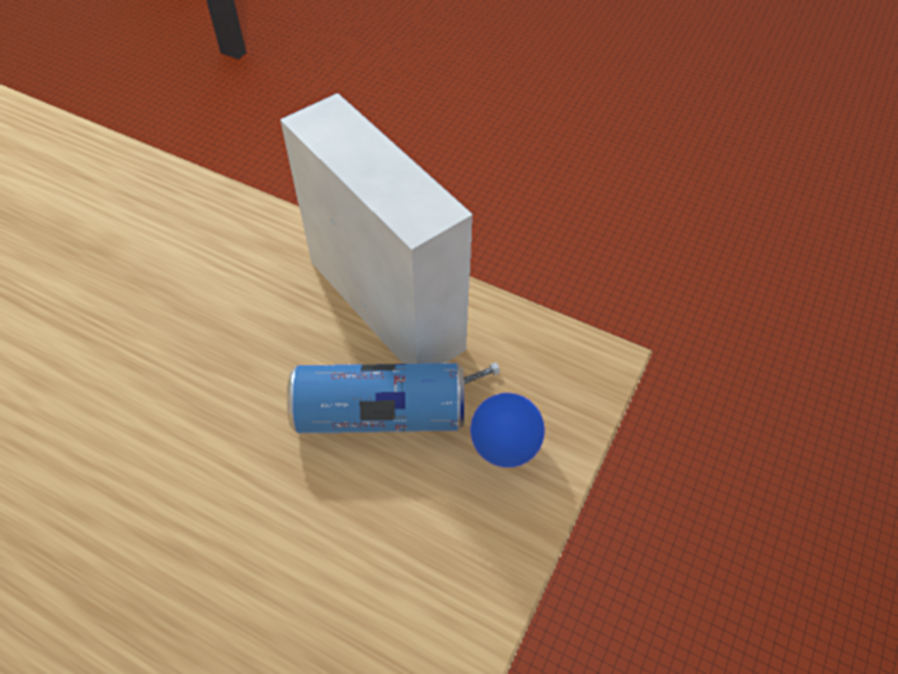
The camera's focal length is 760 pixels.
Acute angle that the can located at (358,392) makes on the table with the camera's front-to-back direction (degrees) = 88
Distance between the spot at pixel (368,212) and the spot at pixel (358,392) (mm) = 134
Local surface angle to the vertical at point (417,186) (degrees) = 90
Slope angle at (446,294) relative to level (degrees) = 90
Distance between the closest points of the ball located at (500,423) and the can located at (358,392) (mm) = 5
